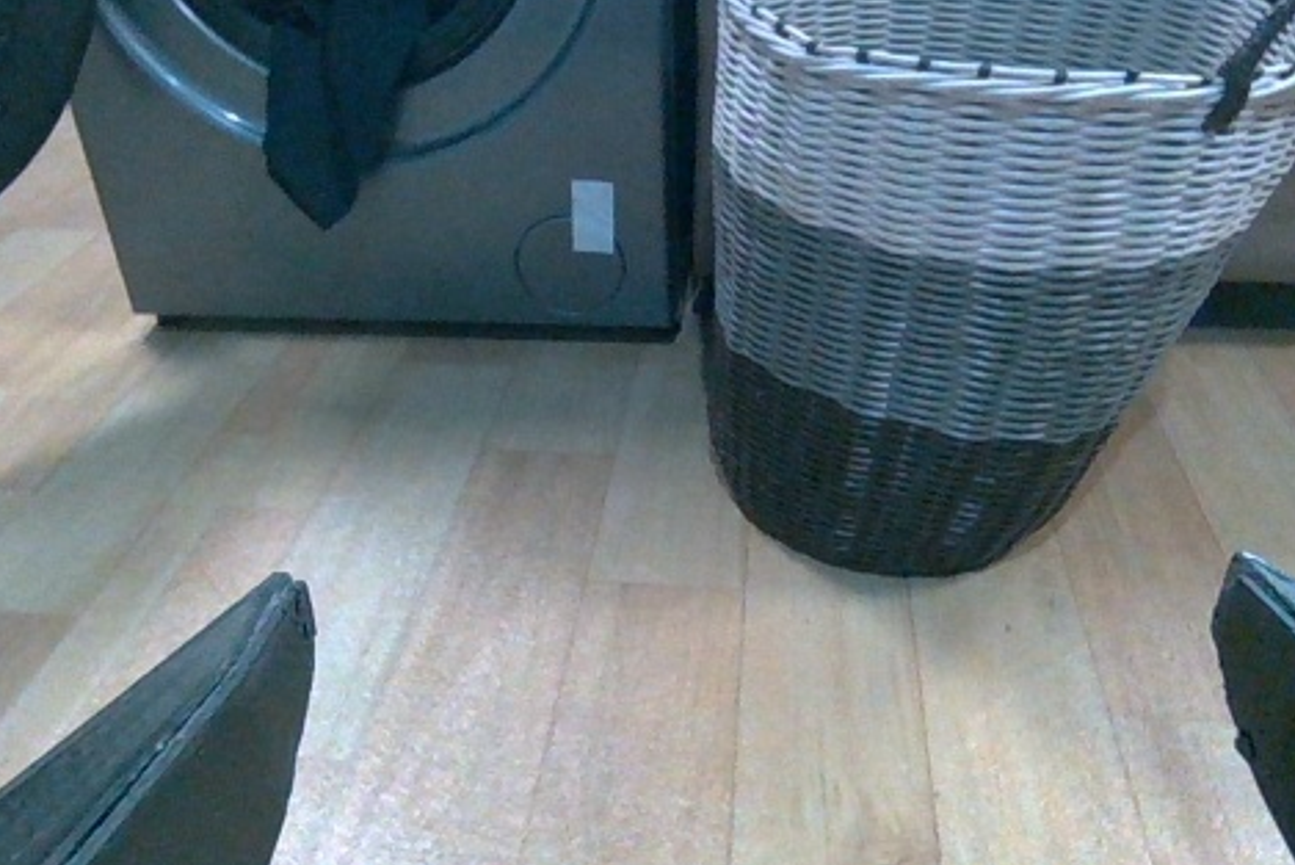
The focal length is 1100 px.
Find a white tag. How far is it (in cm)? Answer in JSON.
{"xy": [595, 194], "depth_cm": 107.2}
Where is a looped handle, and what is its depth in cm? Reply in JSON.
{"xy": [1227, 111], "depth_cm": 63.8}
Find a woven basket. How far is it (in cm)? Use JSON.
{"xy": [1006, 139], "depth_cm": 65.6}
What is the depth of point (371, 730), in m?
0.76
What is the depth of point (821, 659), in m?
0.82
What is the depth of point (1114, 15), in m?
0.91
